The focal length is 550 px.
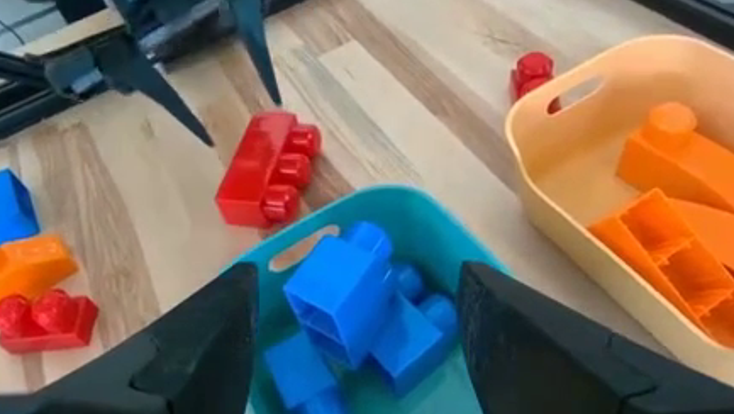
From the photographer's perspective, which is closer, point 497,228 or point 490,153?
point 497,228

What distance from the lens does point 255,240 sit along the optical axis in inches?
16.20

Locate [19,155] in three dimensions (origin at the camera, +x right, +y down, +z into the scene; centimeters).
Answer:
(-35.3, -5.2, 51.6)

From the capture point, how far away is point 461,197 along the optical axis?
0.412 m

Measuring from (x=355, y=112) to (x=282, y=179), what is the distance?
110mm

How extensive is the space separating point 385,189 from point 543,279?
0.409 ft

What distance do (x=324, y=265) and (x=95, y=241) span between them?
0.840ft

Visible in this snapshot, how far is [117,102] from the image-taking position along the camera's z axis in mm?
547

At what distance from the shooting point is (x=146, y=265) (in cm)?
40.9

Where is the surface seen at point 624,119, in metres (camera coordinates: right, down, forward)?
(0.179, -0.061, 0.401)

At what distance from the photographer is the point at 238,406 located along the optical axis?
8.7 cm

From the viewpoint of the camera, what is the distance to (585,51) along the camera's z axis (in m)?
0.493

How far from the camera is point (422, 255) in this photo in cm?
34.5

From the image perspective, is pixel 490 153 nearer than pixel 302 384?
No

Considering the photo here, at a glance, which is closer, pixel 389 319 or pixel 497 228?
pixel 389 319

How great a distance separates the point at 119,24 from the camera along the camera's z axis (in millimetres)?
632

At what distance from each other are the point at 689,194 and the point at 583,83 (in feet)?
0.394
